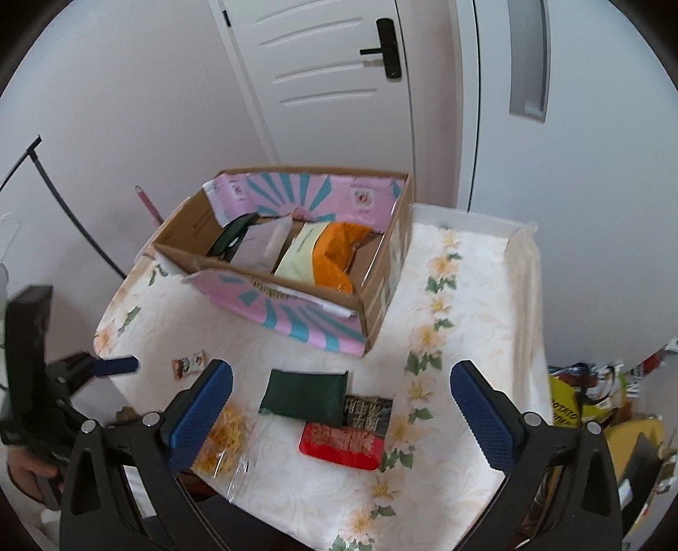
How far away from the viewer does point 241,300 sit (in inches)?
11.06

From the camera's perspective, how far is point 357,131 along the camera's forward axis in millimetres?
1027

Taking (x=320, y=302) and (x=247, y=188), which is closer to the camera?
(x=320, y=302)

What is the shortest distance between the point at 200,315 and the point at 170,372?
95mm

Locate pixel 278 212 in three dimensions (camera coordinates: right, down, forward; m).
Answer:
(-0.097, -0.122, 0.394)

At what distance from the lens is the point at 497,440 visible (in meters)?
0.063

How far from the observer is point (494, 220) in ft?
0.930

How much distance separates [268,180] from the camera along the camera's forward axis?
0.347 meters

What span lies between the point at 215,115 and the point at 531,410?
1381 millimetres

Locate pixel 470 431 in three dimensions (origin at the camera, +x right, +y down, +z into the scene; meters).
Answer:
(0.119, 0.129, 0.190)

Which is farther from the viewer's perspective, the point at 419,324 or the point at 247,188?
the point at 247,188

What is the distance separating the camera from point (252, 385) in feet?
0.852

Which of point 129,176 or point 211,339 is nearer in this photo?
point 211,339

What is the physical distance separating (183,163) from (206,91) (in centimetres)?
36.6

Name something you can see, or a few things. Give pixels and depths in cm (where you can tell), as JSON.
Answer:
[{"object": "orange bag", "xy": [339, 250], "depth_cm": 28.3}, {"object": "pale yellow packet", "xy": [301, 250], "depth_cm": 27.9}, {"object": "dark green packet", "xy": [303, 399], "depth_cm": 22.6}, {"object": "small wrapped sweet", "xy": [189, 363], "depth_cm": 28.3}, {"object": "red packet", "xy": [339, 445], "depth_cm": 19.4}, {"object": "open cardboard box", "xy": [382, 305]}]

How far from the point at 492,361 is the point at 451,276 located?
114 mm

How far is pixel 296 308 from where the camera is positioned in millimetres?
229

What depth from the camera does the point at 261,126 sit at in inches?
44.61
